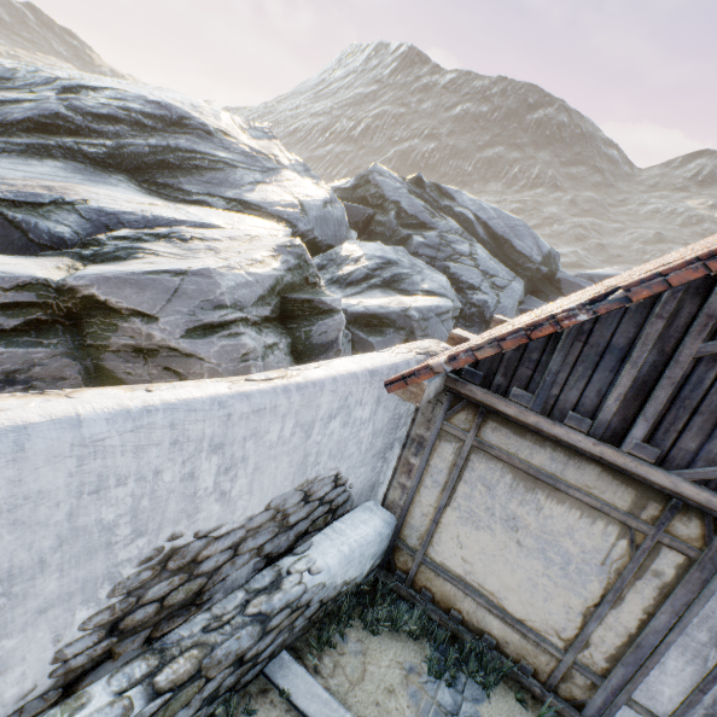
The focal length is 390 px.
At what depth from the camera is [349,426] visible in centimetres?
406

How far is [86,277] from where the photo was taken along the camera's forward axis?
549cm

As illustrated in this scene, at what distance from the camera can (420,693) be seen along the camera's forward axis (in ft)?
13.3

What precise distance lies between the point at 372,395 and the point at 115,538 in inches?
98.5

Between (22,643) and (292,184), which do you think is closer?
(22,643)

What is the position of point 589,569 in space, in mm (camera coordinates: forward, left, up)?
(3876, -2310, -2105)

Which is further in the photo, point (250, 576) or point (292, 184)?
point (292, 184)

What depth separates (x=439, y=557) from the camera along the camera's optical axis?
473cm

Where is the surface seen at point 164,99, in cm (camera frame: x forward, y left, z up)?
(1595, 803, 1074)

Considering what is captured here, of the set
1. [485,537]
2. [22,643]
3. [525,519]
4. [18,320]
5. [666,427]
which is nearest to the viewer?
[22,643]

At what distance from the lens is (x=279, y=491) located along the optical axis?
143 inches

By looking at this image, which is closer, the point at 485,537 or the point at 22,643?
the point at 22,643

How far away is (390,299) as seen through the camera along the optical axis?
13.1m

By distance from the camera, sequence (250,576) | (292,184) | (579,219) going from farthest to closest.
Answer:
(579,219), (292,184), (250,576)

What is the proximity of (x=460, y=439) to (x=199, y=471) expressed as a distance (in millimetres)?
2769

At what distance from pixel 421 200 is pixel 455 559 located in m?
21.2

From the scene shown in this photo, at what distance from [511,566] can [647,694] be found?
1584 millimetres

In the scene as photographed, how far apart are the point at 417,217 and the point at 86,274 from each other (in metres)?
17.6

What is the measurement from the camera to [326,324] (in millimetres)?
8082

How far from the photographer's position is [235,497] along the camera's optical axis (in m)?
3.20

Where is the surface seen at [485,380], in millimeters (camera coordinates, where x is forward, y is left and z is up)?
(3823, -1259, -220)

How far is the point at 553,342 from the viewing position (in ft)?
11.4

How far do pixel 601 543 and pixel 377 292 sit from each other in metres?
10.9
